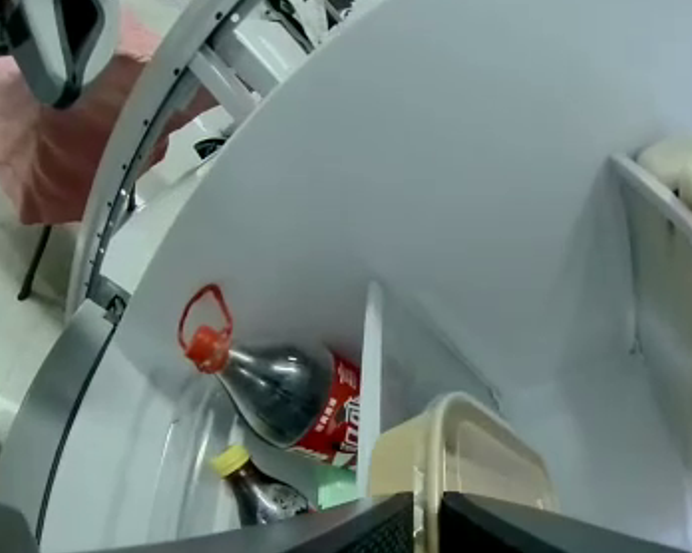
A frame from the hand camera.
Prompt: Which is closest to the camera between the point at (x=647, y=267) and the point at (x=255, y=488)?
(A) the point at (x=647, y=267)
(B) the point at (x=255, y=488)
Response: A

Prompt: Which is closest to the camera between the point at (x=448, y=374) and the point at (x=418, y=96)?
(A) the point at (x=418, y=96)
(B) the point at (x=448, y=374)
Response: A

Prompt: Which is closest to the camera between the point at (x=480, y=82) and the point at (x=635, y=464)?
(A) the point at (x=635, y=464)
(B) the point at (x=480, y=82)
Response: B

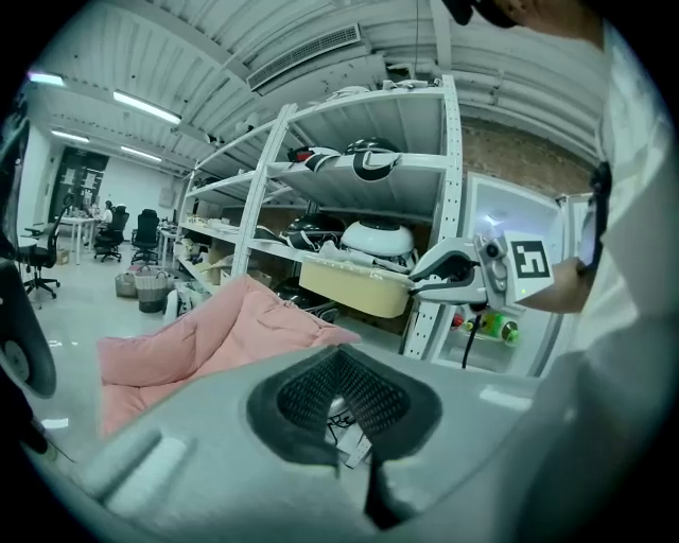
Prompt: Which is closest to the camera between the point at (x=282, y=337) and the point at (x=396, y=246)?
(A) the point at (x=282, y=337)
(B) the point at (x=396, y=246)
Response: A

Prompt: Which is closest to the camera between the point at (x=402, y=135) and the point at (x=268, y=312)?
(A) the point at (x=402, y=135)
(B) the point at (x=268, y=312)
Response: B

Prompt: Which is closest to the camera between the point at (x=483, y=222) and the point at (x=305, y=144)?
(A) the point at (x=483, y=222)
(B) the point at (x=305, y=144)
Response: A

